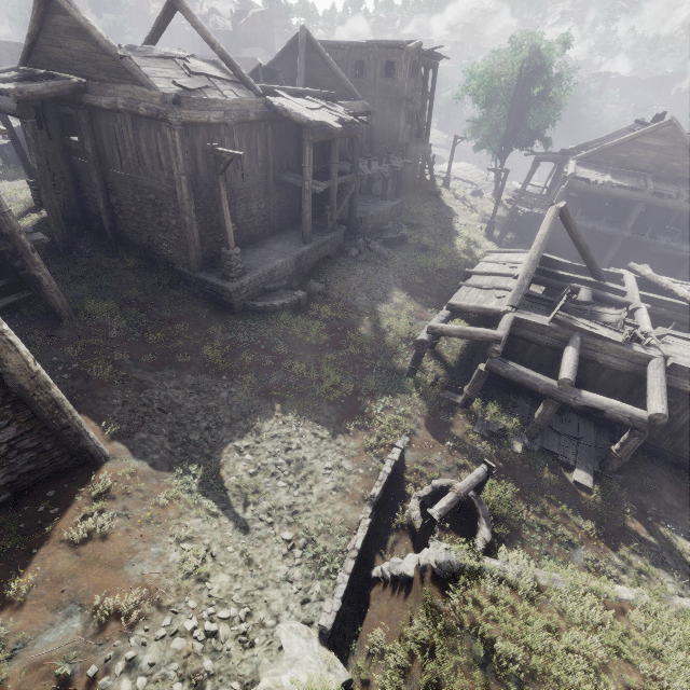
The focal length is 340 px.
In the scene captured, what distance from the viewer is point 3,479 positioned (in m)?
6.20

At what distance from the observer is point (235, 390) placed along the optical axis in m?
11.4

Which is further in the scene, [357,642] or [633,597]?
[357,642]

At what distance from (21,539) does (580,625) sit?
897 centimetres

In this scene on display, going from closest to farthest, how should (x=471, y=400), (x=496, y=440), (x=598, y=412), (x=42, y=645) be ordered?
1. (x=42, y=645)
2. (x=598, y=412)
3. (x=496, y=440)
4. (x=471, y=400)

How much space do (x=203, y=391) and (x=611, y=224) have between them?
91.5ft

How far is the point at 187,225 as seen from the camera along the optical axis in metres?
13.3

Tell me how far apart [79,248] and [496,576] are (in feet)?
61.7

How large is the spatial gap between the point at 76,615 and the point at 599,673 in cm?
738

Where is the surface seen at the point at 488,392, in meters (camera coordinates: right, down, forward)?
(5.57, 1.86, 13.35)

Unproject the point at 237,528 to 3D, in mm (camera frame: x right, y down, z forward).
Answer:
(-2477, 4244, 7965)

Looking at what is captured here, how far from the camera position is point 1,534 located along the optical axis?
588 centimetres

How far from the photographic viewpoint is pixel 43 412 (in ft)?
20.6

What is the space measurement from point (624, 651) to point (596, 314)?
11562 mm

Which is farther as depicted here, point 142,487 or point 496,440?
point 496,440

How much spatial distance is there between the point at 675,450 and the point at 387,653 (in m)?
11.9

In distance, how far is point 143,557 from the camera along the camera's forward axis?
622 centimetres

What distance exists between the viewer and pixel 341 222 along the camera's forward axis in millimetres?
20797

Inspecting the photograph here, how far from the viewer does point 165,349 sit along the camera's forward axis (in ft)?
38.7

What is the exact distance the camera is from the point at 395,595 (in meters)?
6.61

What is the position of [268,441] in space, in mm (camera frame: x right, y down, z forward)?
(-2263, 2873, 10273)

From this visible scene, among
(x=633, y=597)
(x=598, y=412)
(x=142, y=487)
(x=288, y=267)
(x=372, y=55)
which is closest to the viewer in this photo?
(x=633, y=597)

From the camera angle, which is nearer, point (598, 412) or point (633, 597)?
point (633, 597)
